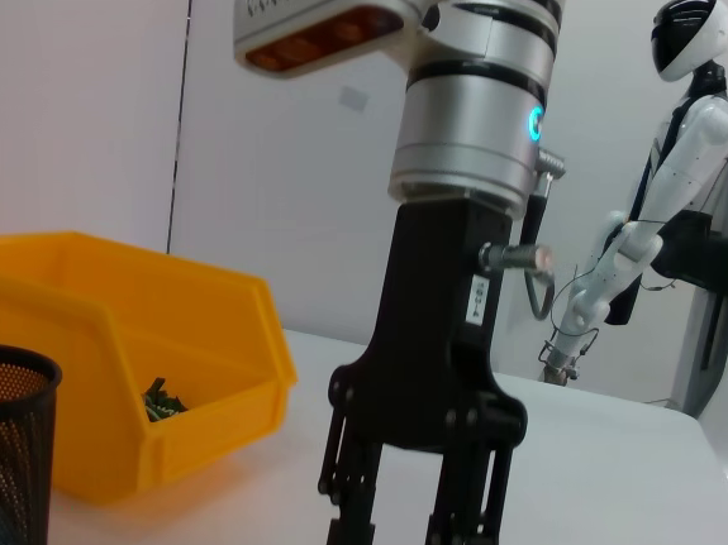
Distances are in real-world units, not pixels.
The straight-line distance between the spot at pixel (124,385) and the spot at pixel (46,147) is 33.8 centimeters.
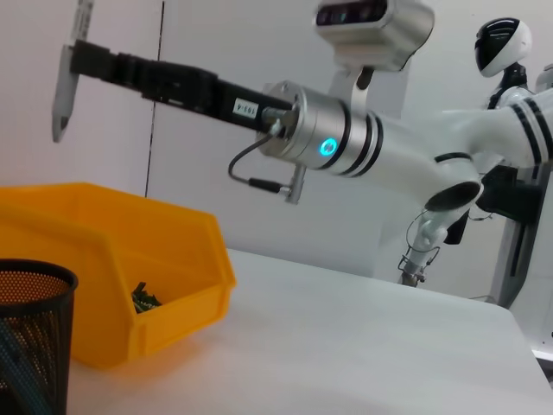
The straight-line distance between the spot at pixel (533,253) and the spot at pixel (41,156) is 180.4 centimeters.
